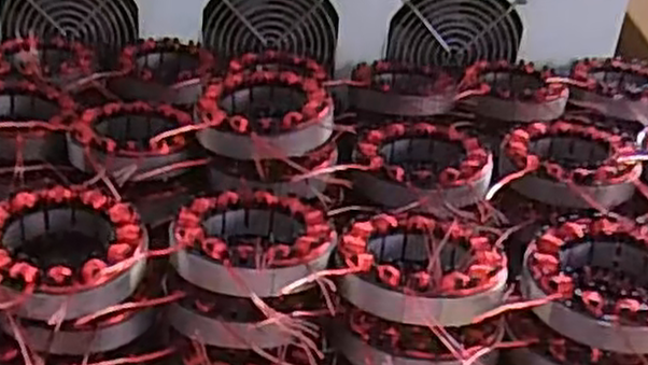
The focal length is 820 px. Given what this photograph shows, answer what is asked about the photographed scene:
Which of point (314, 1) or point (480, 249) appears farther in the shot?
point (314, 1)

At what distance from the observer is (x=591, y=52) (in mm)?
739

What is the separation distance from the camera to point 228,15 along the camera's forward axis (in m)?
0.69

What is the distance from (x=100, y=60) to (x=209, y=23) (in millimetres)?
97

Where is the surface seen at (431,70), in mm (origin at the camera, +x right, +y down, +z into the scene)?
(90, -94, 699)

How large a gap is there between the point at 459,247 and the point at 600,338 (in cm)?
9.0

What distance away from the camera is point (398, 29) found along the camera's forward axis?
0.72m

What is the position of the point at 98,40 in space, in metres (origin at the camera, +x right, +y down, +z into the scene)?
(-0.190, -0.120, 0.683)

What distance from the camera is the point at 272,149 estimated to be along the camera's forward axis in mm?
486

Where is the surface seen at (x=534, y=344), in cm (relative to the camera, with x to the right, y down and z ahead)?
(10.6, 8.2, 41.8)

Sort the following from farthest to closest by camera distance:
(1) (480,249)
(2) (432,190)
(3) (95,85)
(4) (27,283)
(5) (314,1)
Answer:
(5) (314,1)
(3) (95,85)
(2) (432,190)
(1) (480,249)
(4) (27,283)

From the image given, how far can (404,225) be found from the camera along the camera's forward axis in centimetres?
46.1

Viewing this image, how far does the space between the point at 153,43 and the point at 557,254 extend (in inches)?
15.69

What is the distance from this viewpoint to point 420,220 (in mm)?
467

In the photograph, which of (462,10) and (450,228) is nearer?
(450,228)

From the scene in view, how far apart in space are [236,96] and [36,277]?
0.21 meters

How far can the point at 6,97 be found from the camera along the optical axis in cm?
57.5

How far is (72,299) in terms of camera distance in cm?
39.4

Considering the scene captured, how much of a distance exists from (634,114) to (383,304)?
35.1 centimetres

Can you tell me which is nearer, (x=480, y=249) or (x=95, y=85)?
(x=480, y=249)

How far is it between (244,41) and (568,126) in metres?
0.28

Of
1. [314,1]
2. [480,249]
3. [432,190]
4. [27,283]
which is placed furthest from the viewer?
[314,1]

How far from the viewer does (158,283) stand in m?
0.44
